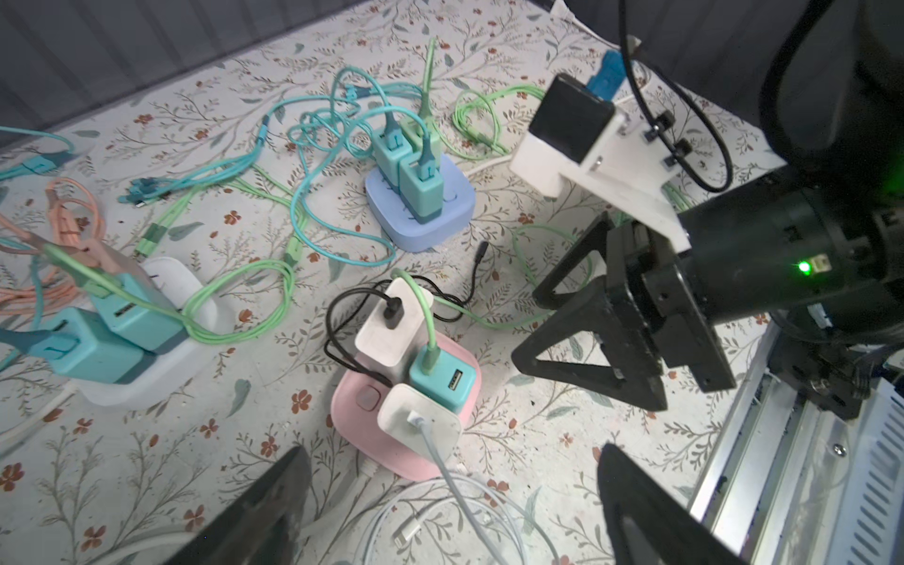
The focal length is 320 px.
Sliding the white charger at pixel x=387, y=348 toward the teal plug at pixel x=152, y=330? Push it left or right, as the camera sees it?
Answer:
left
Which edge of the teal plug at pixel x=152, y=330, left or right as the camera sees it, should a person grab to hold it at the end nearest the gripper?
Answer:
right
